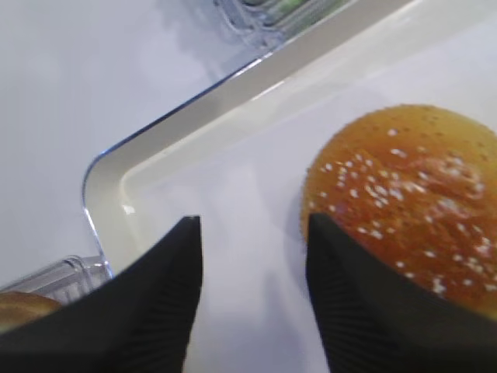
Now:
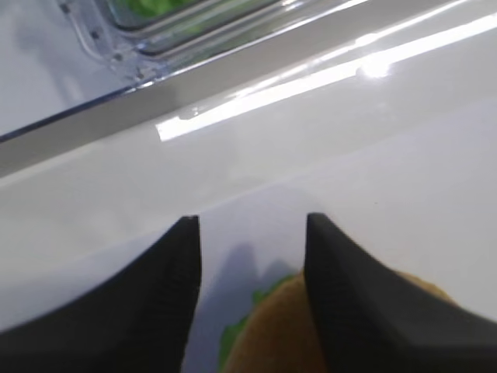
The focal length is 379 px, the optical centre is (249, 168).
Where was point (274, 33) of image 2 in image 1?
out of view
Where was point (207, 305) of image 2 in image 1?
hidden
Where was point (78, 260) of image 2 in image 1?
[232, 191]
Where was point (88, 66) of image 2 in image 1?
[226, 54]
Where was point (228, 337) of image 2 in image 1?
hidden
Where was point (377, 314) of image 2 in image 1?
on the gripper
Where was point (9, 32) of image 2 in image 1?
[175, 41]
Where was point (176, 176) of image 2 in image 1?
[295, 123]
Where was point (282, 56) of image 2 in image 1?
[369, 14]
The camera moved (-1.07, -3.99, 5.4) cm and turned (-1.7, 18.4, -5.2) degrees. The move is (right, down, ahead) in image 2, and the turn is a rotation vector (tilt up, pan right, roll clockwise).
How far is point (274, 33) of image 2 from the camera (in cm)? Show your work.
Match in image 1: out of view, so can't triangulate
Estimated depth ≈ 15.5 cm
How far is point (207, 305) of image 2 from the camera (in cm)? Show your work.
Match in image 1: hidden, so can't triangulate
Estimated depth ≈ 18.0 cm
